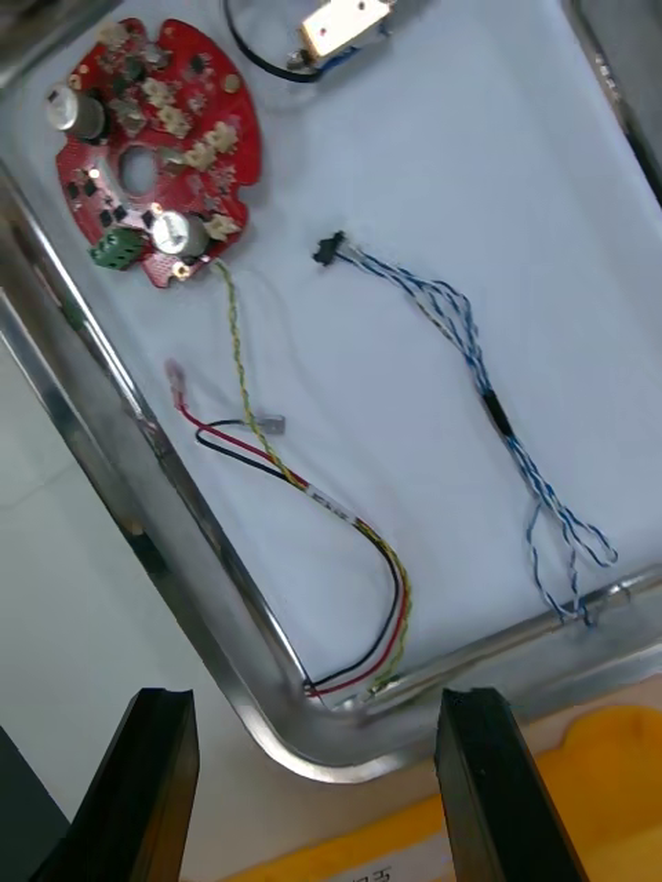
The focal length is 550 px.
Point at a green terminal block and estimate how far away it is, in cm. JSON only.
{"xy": [123, 245], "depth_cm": 21.3}
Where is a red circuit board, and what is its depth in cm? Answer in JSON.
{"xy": [219, 90], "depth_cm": 19.4}
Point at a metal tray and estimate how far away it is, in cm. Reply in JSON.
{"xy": [58, 323], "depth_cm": 22.1}
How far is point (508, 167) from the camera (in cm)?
19.8
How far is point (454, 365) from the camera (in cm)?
21.4
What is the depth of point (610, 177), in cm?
19.4
